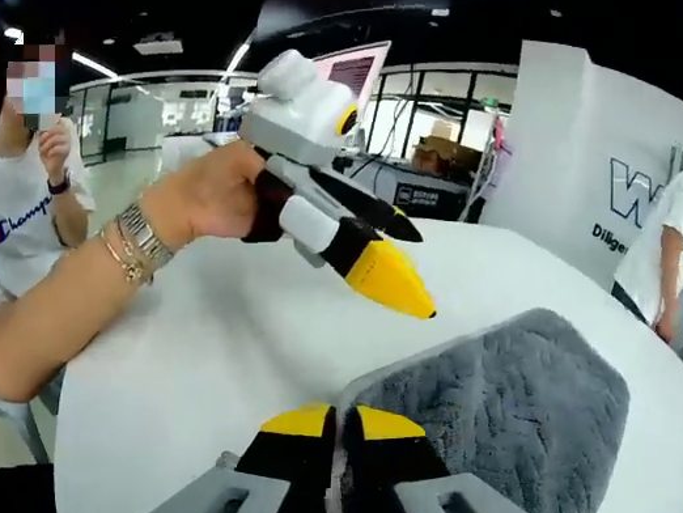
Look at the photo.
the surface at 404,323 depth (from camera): 263 mm.
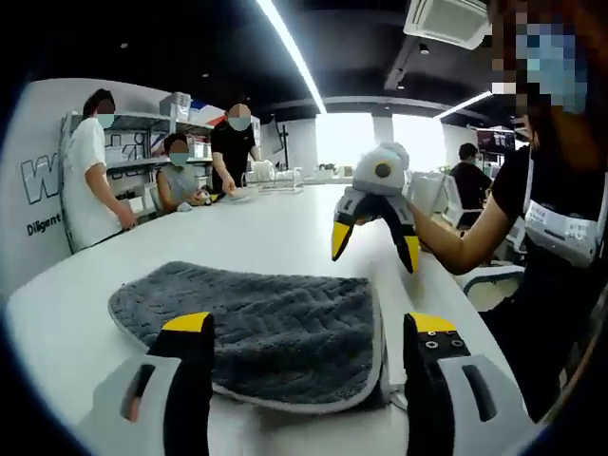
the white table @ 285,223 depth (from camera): 624 mm.
